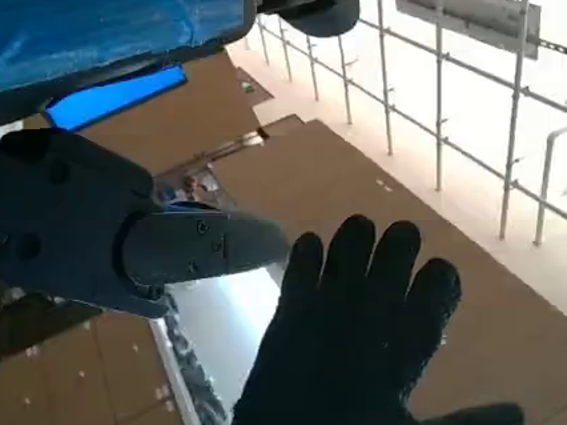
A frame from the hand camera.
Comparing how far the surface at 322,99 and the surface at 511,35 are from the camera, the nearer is the surface at 511,35.
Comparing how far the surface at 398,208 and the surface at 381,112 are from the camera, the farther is the surface at 381,112.
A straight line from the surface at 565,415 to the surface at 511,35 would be 1.93 m long.
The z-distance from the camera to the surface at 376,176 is 3.13 m.
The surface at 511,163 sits 3.16 m from the camera.
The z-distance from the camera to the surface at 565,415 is 1.96 m.
